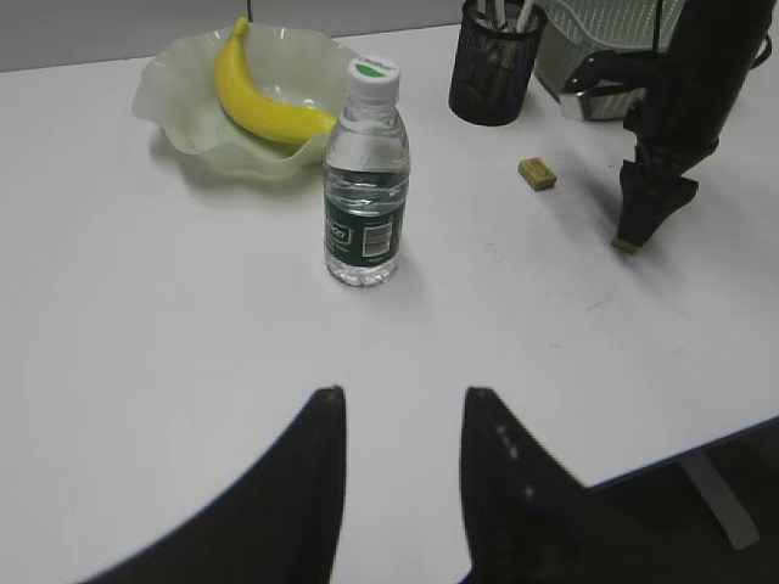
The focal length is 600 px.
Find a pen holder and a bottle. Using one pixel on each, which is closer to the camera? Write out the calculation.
Pen holder: at (493, 63), depth ≈ 56.7 cm
Bottle: at (366, 163), depth ≈ 37.7 cm
Depths: 37.7 < 56.7
Answer: bottle
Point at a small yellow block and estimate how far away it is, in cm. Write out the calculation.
Pixel: (533, 169)
Edges: (525, 159), (549, 188)
Size in pixels = √((549 - 525)² + (188 - 159)²) = 38 px
True size ≈ 3.6 cm
Depth = focal length · true size / size in pixels = 600 · 3.6 / 38 = 56.8 cm
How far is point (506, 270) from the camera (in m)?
0.483
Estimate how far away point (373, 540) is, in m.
0.337
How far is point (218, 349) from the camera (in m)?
0.412
